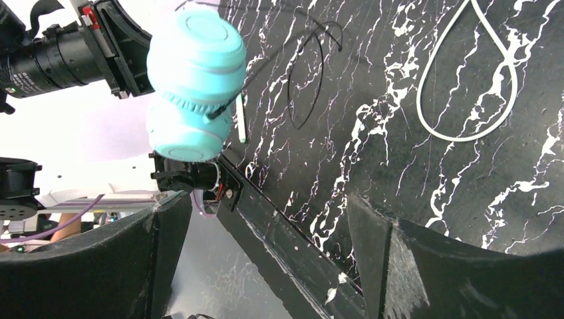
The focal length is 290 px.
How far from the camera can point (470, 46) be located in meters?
0.299

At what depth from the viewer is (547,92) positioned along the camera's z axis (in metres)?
0.250

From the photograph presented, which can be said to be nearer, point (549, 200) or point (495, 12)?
point (549, 200)

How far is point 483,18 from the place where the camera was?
0.951 ft

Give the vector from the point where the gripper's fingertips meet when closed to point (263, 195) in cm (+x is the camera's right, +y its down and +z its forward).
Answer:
(-2.7, 4.3, 39.2)

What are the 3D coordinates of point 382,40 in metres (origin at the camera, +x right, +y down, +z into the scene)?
(0.132, -0.162, 0.380)

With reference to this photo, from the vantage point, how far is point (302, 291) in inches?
17.31

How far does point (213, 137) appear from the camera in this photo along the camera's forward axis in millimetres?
266

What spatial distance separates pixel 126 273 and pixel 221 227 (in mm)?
576

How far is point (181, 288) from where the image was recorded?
2.553 ft

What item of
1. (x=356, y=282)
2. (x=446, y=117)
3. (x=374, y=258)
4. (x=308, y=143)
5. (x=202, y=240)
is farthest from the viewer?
(x=202, y=240)

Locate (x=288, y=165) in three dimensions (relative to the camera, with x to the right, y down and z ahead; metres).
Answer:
(0.011, 0.005, 0.494)

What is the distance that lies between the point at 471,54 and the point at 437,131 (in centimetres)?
8.6

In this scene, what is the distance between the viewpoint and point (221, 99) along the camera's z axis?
230mm

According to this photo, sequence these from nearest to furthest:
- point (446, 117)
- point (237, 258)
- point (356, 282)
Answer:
point (446, 117), point (356, 282), point (237, 258)

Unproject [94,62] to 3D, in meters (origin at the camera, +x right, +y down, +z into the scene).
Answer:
(-0.206, -0.110, 0.312)

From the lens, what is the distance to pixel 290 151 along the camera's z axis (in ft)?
1.621

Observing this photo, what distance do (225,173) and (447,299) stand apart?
2.005ft

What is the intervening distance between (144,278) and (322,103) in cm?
39.4

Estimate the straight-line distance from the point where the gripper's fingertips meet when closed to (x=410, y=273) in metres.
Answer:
0.085

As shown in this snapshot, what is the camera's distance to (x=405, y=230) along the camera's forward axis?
0.295 feet

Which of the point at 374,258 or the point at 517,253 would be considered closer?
the point at 374,258

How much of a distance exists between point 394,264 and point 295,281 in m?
0.397

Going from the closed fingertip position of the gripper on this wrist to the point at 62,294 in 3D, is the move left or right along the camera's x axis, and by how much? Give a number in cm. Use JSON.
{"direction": "left", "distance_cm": 3.9}

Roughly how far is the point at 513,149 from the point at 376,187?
145 millimetres

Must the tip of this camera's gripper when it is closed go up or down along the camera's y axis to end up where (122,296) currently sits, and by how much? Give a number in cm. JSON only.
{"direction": "down", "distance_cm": 2.1}

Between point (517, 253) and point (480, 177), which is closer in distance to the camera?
point (517, 253)
